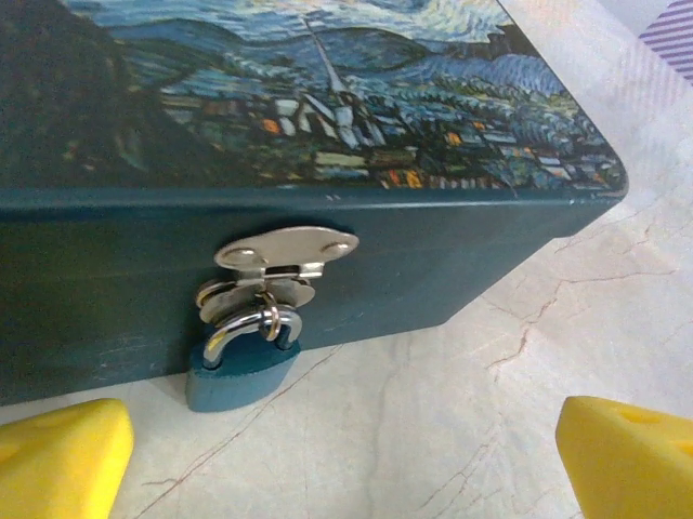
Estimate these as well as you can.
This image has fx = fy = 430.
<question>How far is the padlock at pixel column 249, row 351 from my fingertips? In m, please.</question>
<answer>0.026</answer>
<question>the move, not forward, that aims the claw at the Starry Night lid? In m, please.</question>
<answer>right by 0.007, up by 0.065</answer>
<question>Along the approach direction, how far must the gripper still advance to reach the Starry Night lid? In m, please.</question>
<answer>0.017</answer>
